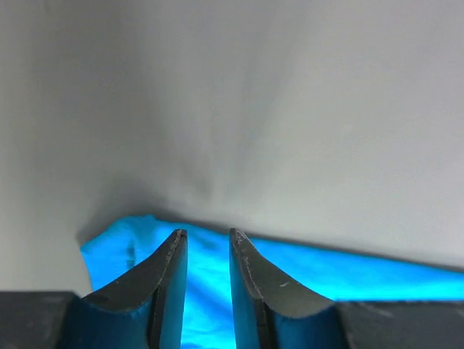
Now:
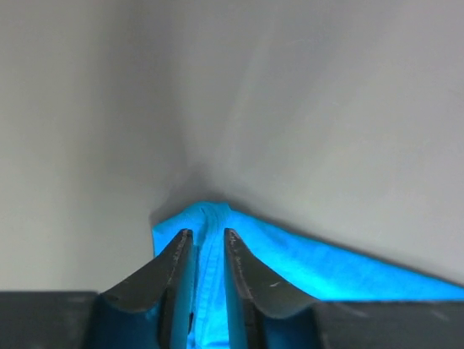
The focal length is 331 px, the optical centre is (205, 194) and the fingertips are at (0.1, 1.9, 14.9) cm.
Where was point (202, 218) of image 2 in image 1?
[134, 230]
